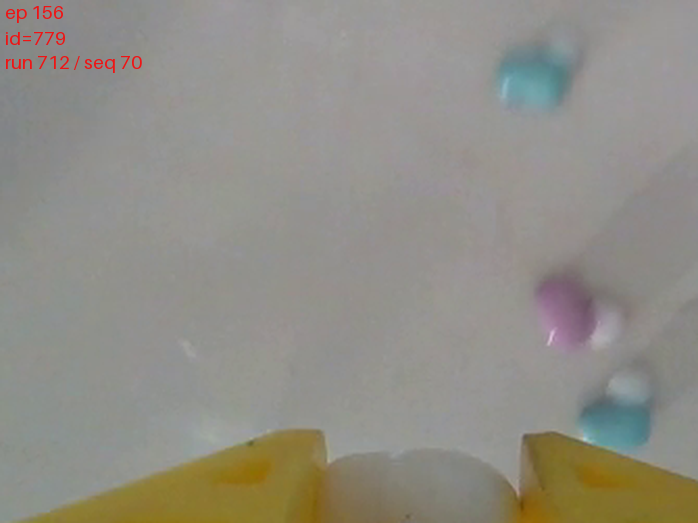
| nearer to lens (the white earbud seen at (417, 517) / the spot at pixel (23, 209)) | the white earbud seen at (417, 517) |
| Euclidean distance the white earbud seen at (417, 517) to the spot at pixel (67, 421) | 0.258 m |
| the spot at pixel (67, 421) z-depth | 0.315 m |
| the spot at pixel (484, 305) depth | 0.258 m |
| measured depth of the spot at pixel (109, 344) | 0.305 m |
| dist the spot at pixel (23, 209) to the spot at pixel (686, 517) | 0.286 m |
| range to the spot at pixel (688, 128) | 0.231 m |
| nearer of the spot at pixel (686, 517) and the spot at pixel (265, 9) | the spot at pixel (686, 517) |
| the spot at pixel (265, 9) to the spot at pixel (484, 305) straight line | 0.122 m |
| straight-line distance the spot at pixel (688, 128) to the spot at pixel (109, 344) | 0.211 m |
